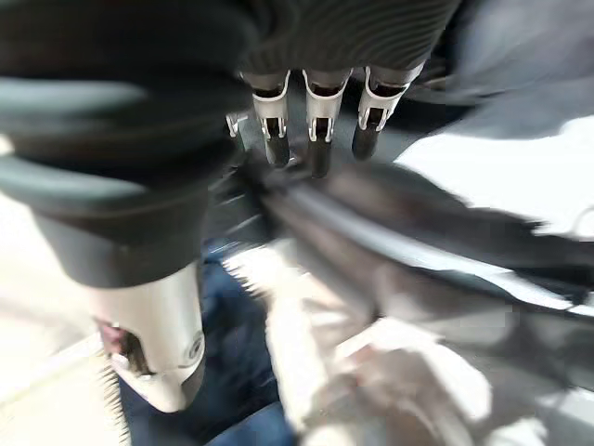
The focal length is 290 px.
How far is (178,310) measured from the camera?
0.269ft

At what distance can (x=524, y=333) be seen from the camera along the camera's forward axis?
19.8 cm

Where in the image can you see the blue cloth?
(233, 400)

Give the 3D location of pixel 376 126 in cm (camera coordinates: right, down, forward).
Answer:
(4.3, -5.1, 13.7)

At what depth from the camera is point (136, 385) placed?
0.297 ft

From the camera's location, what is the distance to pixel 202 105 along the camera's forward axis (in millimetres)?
51

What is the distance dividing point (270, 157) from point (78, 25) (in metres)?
0.12

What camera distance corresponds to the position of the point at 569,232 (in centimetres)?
16.8

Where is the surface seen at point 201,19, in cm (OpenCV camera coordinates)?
(-1.2, -3.1, 4.3)

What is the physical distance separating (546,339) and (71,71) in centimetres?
26.7

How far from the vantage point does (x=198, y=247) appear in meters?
0.08

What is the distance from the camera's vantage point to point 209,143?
59 millimetres

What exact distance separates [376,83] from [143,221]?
0.326 feet

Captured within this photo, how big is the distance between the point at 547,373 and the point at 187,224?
9.96 inches

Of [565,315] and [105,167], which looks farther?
[565,315]

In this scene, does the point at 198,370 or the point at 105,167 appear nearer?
the point at 105,167

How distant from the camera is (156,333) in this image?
0.267 feet

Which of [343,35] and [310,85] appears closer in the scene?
[343,35]
